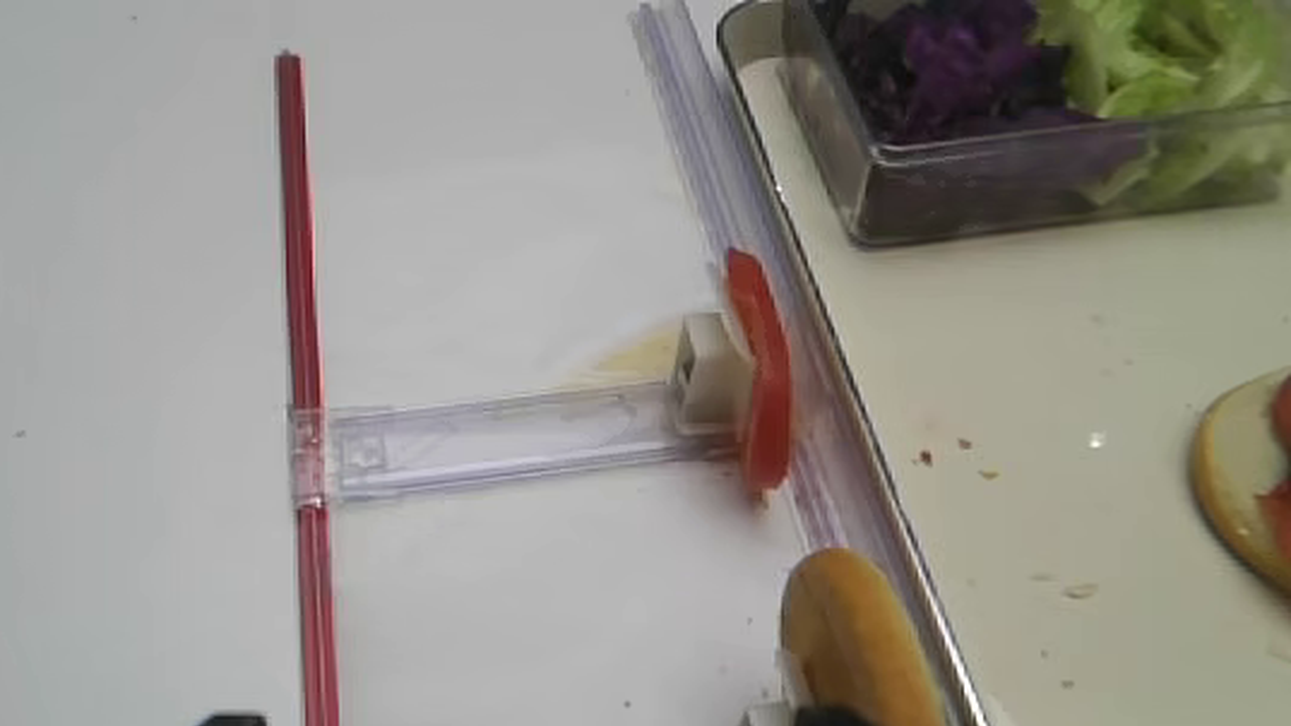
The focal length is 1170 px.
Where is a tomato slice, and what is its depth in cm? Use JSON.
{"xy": [763, 397], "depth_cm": 35.4}
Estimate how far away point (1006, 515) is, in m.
0.388
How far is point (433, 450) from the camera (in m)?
0.408
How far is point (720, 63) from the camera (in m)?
0.523
